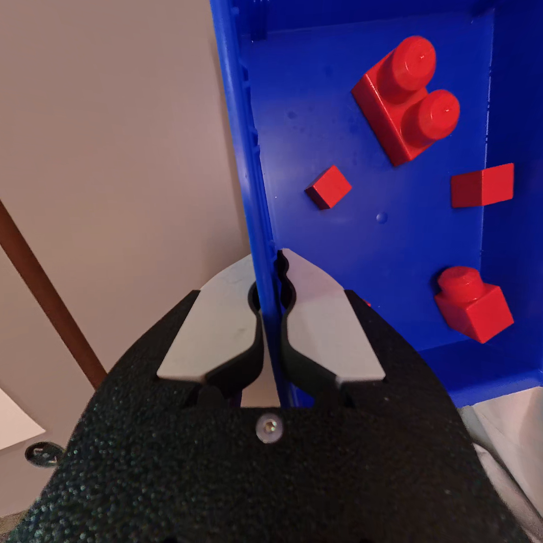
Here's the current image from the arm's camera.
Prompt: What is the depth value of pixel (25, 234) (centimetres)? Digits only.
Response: 16.6

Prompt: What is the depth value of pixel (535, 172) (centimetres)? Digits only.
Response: 15.6

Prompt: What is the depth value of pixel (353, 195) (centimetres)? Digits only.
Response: 17.6

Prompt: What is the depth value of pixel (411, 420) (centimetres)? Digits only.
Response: 5.4

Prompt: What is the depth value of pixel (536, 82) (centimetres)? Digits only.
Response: 14.6

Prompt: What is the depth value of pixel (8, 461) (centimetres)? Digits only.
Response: 22.0

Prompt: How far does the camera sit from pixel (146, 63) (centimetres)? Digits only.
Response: 14.7

